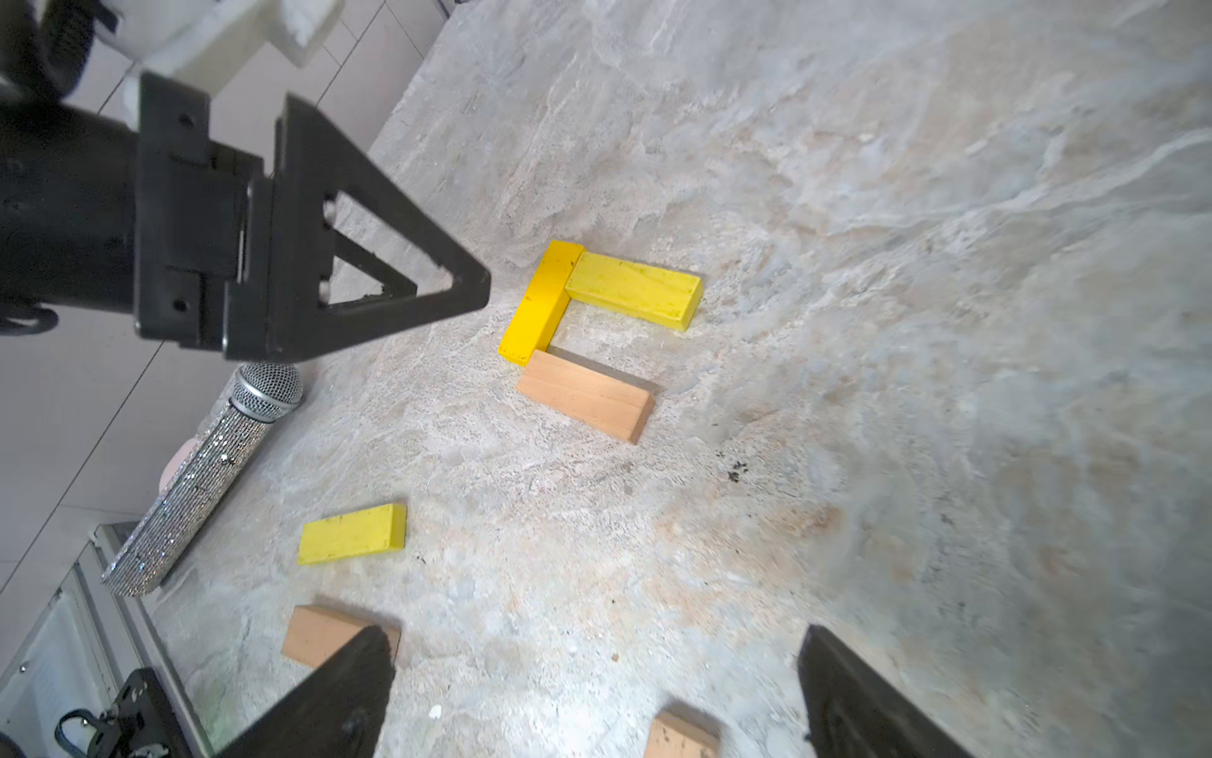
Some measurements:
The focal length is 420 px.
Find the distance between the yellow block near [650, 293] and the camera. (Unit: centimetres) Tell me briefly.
The yellow block near [650, 293] is at a depth of 26.8 cm.
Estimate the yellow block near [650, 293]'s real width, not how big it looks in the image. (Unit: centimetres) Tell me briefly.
The span of the yellow block near [650, 293] from edge to edge is 3.3 cm.
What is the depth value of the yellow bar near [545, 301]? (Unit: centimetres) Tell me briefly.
The distance between the lens and the yellow bar near [545, 301] is 30.1 cm.
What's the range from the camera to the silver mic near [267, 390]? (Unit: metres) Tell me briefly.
The distance between the lens and the silver mic near [267, 390] is 0.366 m.
